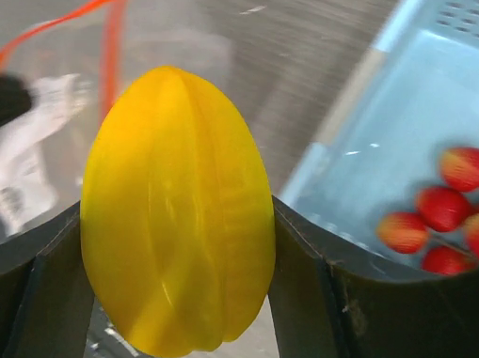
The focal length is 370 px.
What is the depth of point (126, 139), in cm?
11.2
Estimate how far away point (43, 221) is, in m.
0.499
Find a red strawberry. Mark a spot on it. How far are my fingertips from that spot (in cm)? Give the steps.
Where the fingertips would meet: at (181, 200), depth ≈ 14.9 cm
Red strawberry: at (467, 166), depth ≈ 27.7 cm
Forward = object depth - fingertip depth = 27.7 - 14.9 = 12.8 cm
Right of the fingertips ≈ 21.4 cm
Down from the fingertips ≈ -1.0 cm
Distance = sqrt(forward^2 + right^2 + down^2) = sqrt(12.8^2 + 21.4^2 + (-1.0)^2) = 25.0 cm
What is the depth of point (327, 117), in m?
0.356
